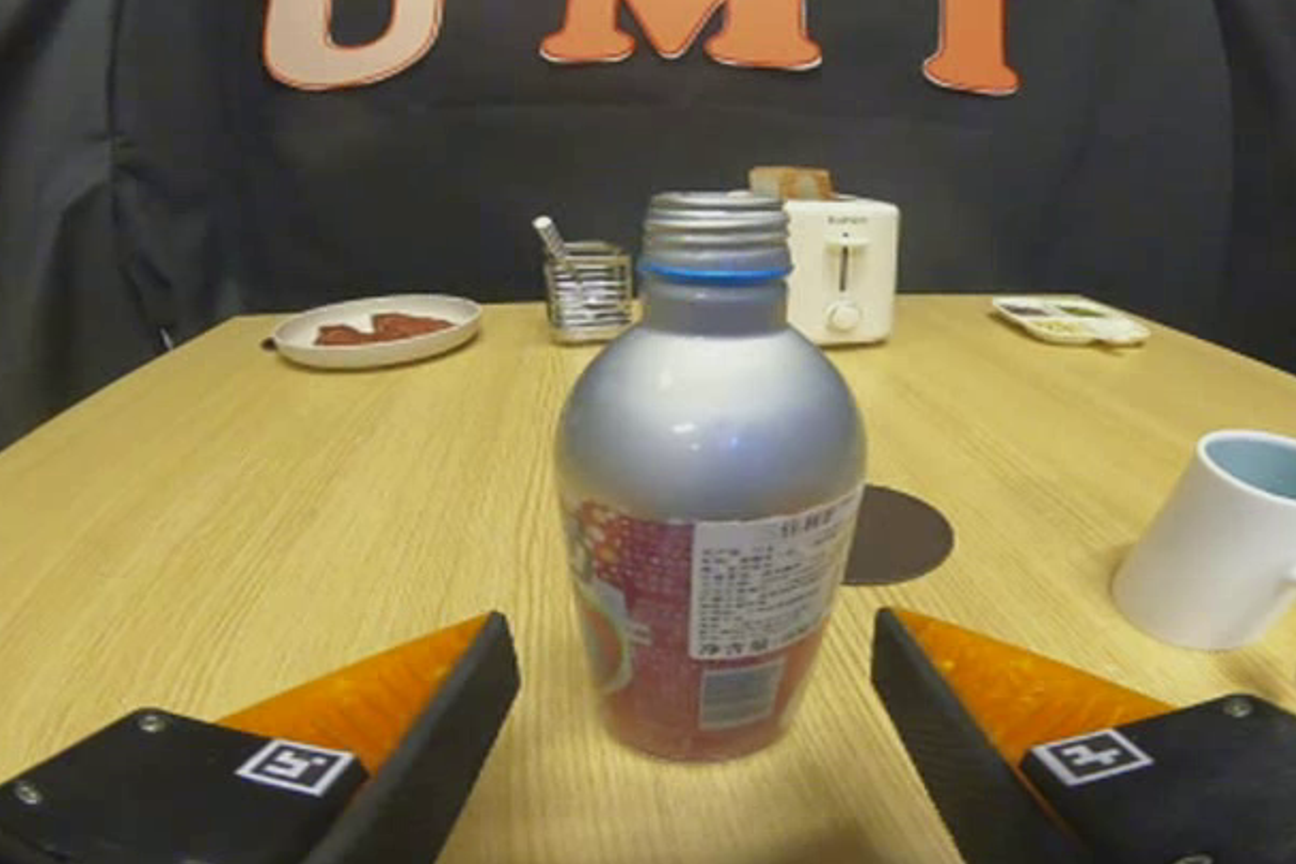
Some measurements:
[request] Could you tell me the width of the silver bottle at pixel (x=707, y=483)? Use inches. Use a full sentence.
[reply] To grasp the silver bottle at pixel (x=707, y=483), the gripper must open about 2.3 inches.
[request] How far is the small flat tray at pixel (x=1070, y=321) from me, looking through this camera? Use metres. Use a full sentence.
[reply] The distance from the camera to the small flat tray at pixel (x=1070, y=321) is 0.587 metres.
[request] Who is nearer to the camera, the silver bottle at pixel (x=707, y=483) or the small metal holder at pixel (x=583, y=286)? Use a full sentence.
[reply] Between the small metal holder at pixel (x=583, y=286) and the silver bottle at pixel (x=707, y=483), the nearer to the camera turns out to be the silver bottle.
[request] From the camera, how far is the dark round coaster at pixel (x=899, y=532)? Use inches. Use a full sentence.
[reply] The camera sees the dark round coaster at pixel (x=899, y=532) at a depth of 10.7 inches.
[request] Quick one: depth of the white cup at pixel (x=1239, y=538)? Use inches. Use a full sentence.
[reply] From where the picture was taken, the white cup at pixel (x=1239, y=538) is about 5.9 inches away.
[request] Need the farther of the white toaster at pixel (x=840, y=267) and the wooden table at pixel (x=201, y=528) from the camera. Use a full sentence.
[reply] As for the white toaster at pixel (x=840, y=267) and the wooden table at pixel (x=201, y=528), the farther away is the white toaster.
